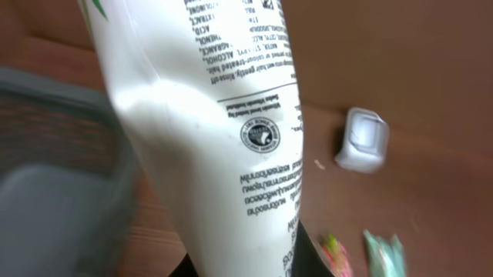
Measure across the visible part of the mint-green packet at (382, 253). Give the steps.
True size ≈ 7.6 cm
Edges: (368, 255), (403, 251)
Size in the image = √((403 - 368)² + (255 - 251)²) = 35 px
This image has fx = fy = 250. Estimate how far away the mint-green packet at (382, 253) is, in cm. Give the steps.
Depth = focal length · true size / size in the image = 250 · 7.6 / 35 = 54.3 cm
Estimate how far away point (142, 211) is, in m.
0.488
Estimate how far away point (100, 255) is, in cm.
41.9
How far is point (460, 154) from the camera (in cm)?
73.9
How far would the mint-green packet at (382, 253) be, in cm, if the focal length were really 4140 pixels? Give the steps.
Depth = focal length · true size / size in the image = 4140 · 7.6 / 35 = 899.0 cm
